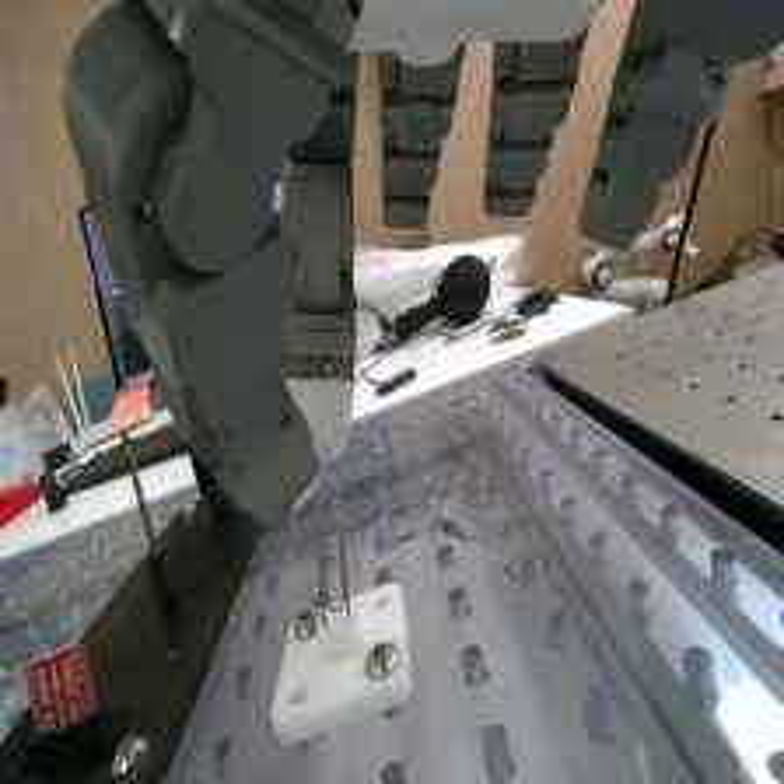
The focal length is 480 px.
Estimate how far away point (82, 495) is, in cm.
81.3
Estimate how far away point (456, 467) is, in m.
0.25
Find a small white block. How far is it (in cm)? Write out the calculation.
Pixel: (323, 684)
Edge pixels: (278, 688), (409, 638)
Span in pixels = √((409 - 278)² + (688 - 638)²) = 140 px
True span ≈ 4.0 cm
Depth = focal length × true span / span in pixels = 480 × 4.0 / 140 = 13.7 cm
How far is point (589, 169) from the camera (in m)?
2.56
